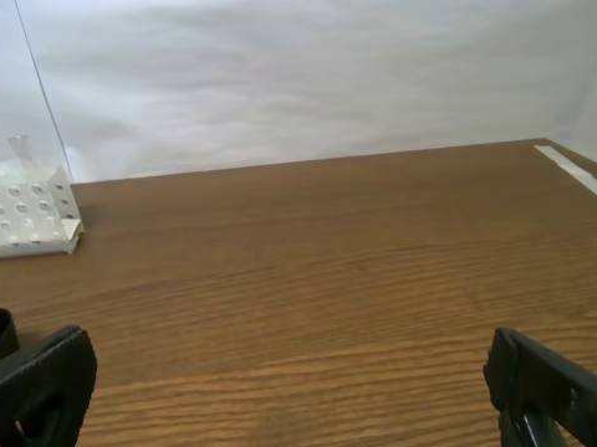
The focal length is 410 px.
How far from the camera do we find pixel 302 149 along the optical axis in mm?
637

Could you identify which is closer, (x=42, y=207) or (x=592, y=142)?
(x=42, y=207)

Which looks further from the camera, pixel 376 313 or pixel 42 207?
pixel 42 207

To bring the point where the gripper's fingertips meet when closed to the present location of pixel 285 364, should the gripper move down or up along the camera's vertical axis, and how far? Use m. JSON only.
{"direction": "down", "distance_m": 0.077}

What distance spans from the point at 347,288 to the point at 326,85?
33.6 centimetres

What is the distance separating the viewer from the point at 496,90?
2.104ft

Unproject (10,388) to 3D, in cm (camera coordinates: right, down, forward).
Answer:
(-5.0, 2.9, 6.9)

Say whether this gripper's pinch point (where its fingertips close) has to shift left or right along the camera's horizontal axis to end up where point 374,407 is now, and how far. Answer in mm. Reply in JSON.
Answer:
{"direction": "right", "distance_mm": 53}

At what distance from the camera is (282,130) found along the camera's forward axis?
61.6cm

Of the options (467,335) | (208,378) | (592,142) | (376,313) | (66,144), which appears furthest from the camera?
(592,142)

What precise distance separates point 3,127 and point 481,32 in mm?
683

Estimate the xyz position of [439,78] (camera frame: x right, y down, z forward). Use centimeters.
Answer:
(21.2, -21.8, 61.6)

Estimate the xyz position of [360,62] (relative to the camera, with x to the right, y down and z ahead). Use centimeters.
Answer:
(8.8, -23.0, 58.3)

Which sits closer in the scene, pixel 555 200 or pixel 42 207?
pixel 42 207

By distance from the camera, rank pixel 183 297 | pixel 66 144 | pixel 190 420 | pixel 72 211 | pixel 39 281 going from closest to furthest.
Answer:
pixel 190 420
pixel 183 297
pixel 39 281
pixel 72 211
pixel 66 144

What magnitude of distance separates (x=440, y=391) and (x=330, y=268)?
160 millimetres

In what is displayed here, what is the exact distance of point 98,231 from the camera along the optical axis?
1.572 feet

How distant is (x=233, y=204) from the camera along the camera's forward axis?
0.529 m

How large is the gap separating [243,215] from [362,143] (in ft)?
0.830

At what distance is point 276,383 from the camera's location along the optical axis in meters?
0.293

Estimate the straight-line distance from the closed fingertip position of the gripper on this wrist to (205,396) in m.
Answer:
0.218

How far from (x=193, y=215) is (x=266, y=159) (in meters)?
0.177

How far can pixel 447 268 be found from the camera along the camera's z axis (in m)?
0.404

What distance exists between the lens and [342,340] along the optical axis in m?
0.325

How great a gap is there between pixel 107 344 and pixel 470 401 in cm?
27.9

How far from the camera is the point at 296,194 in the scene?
21.60 inches

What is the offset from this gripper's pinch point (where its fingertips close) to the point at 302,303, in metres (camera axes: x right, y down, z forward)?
(0.005, 0.042, 0.268)
